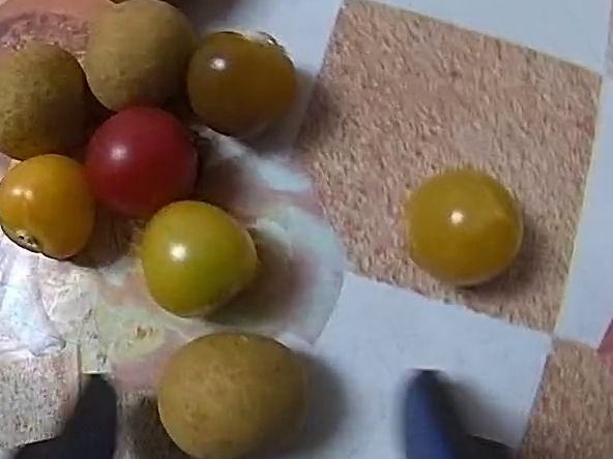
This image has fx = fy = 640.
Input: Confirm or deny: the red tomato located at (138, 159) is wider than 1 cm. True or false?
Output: true
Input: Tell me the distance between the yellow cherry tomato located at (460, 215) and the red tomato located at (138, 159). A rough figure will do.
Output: ~6 cm
